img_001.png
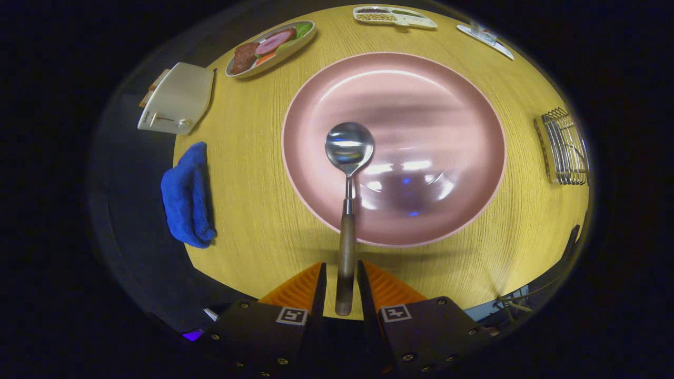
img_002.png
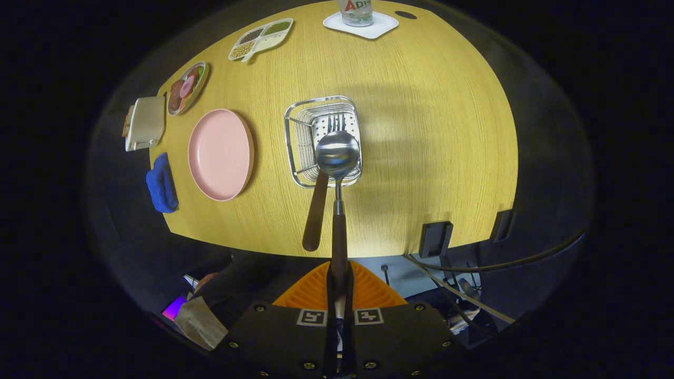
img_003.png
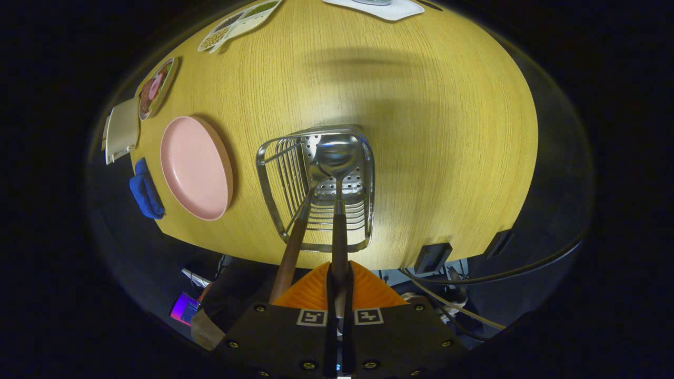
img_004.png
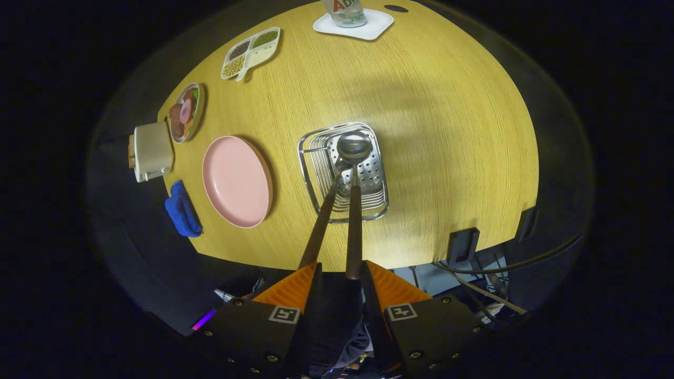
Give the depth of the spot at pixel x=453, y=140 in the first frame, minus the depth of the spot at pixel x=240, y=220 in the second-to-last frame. -14.2 centimeters
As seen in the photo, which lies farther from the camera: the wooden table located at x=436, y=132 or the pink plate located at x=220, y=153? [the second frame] the pink plate
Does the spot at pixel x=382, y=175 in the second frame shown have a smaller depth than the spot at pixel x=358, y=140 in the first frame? no
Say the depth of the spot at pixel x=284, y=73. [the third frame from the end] approximately 21.8 centimeters
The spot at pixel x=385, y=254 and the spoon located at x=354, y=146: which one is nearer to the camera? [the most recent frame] the spoon located at x=354, y=146
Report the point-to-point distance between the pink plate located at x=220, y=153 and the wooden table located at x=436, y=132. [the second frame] approximately 40.8 centimeters
